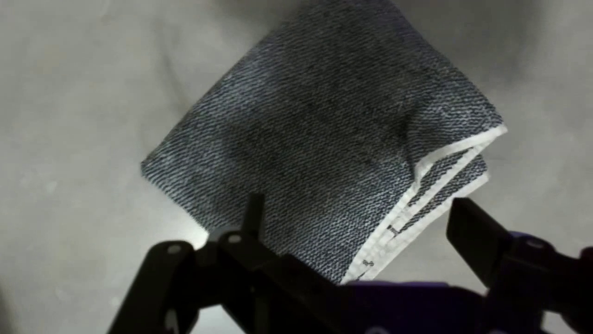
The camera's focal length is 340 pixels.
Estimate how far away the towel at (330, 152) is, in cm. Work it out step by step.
Real span ≈ 21.9 cm
Edges: (239, 61), (415, 237)
Span in the image = sqrt((415 - 239)^2 + (237 - 61)^2) = 249 px
Depth = focal length * real span / span in the image = 340 * 21.9 / 249 = 29.9 cm
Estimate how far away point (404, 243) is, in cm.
32.5
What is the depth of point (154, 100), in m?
0.292
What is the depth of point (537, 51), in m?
0.342
